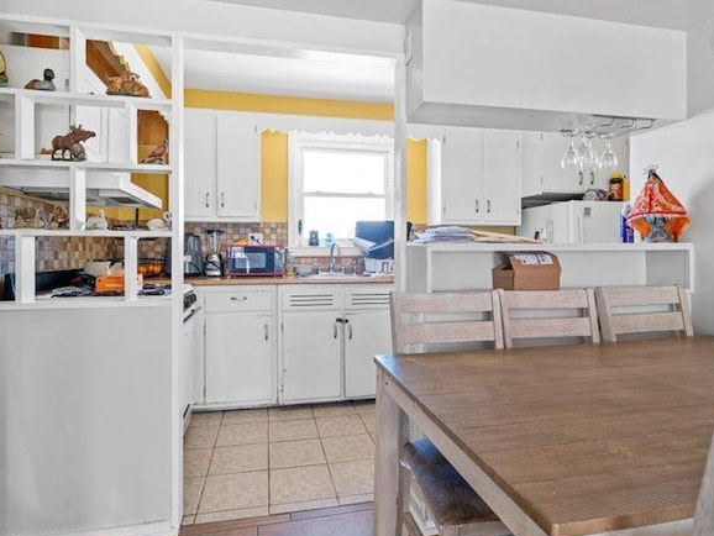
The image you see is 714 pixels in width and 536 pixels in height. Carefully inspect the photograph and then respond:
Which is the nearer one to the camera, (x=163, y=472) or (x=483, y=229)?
(x=163, y=472)

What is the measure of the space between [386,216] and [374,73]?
1281mm

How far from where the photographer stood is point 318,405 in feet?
11.1

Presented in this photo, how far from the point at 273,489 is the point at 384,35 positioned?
88.5 inches

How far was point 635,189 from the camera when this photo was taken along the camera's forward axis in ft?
8.12

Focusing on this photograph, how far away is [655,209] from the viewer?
2.12 m

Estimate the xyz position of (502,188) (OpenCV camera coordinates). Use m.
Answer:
(1.28, -0.71, 3.95)

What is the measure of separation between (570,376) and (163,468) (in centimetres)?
161

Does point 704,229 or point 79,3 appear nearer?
point 79,3

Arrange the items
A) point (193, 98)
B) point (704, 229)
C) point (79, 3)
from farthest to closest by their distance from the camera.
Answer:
point (193, 98) → point (704, 229) → point (79, 3)

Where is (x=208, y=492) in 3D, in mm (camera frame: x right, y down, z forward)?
(-722, 1086, 2206)

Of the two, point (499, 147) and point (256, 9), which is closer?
point (256, 9)

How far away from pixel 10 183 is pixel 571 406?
2.12 m

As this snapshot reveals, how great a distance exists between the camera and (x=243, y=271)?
3372mm

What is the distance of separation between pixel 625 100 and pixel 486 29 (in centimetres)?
78

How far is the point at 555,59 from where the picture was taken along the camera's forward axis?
204 cm

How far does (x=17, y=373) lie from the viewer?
1.75 metres

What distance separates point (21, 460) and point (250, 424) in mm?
1451

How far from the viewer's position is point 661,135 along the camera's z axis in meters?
2.34

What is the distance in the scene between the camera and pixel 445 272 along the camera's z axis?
201cm

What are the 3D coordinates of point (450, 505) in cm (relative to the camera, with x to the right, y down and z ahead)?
(24, 61, 116)

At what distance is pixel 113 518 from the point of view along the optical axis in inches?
72.0

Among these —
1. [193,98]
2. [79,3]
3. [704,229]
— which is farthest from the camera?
[193,98]
